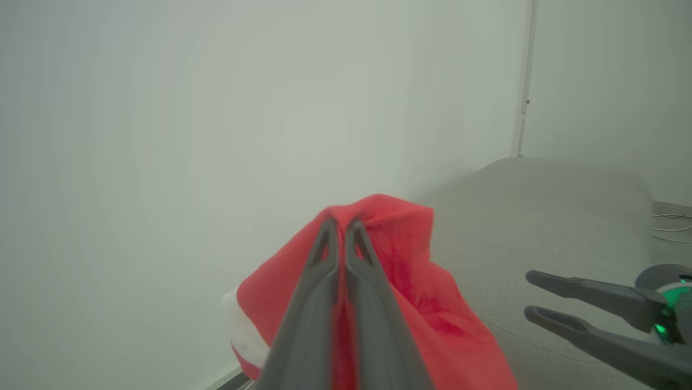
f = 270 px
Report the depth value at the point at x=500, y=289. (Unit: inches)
17.7 in
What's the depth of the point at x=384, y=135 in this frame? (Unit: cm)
84.6 cm
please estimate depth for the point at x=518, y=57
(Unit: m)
1.256 m
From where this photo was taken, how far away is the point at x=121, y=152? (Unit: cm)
42.7 cm
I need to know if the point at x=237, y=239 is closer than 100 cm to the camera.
yep
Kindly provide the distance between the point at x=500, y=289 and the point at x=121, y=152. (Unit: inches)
27.0 in
